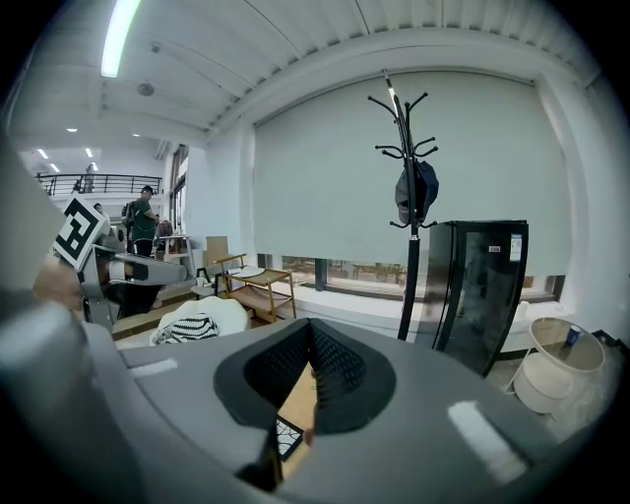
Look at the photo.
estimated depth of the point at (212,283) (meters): 1.4
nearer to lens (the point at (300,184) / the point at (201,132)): point at (300,184)
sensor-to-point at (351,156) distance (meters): 1.1
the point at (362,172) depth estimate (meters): 1.1
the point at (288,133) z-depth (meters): 1.4
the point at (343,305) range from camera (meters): 1.1
